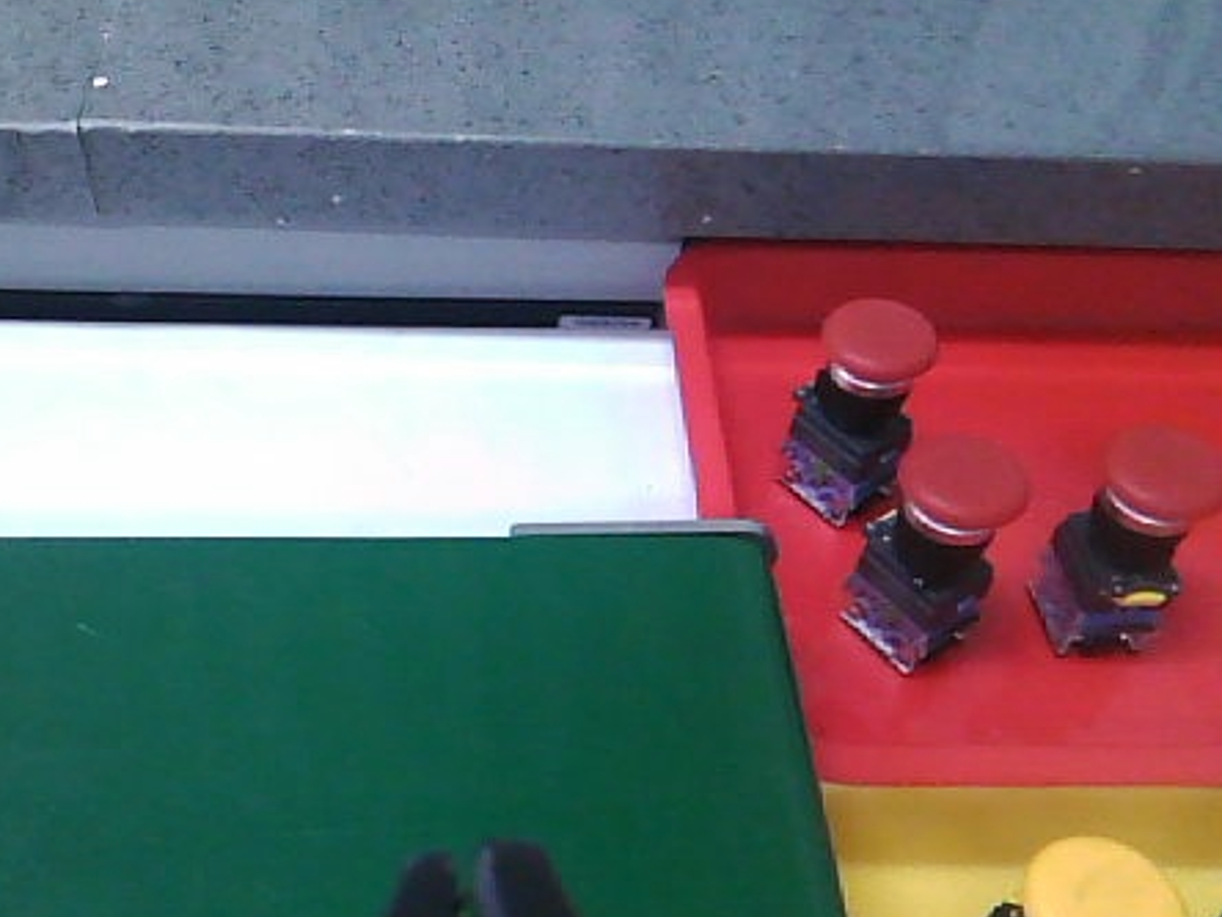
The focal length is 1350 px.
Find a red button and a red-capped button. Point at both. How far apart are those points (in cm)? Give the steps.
Red button: at (964, 486), depth ≈ 40.2 cm
Red-capped button: at (879, 342), depth ≈ 44.3 cm
Gap across the image ≈ 5.1 cm
Depth gap = 44.3 - 40.2 = 4.1 cm
Distance = √(gap across the image² + depth gap²) = √(5.1² + 4.1²) = 6.5 cm
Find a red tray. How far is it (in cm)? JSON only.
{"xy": [1069, 342], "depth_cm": 55.4}
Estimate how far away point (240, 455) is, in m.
0.513
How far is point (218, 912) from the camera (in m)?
0.324
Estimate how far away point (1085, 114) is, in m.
0.499
